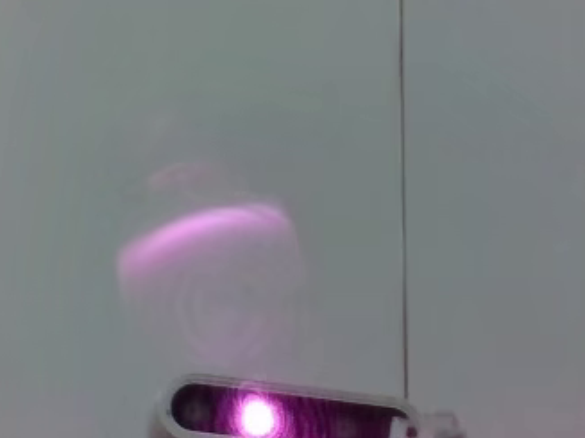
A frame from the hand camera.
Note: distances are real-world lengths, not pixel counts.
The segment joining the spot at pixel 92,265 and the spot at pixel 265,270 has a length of 128 millimetres.
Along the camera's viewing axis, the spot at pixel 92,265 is 788 millimetres out.
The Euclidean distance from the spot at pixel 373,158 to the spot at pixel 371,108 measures 36 millimetres.
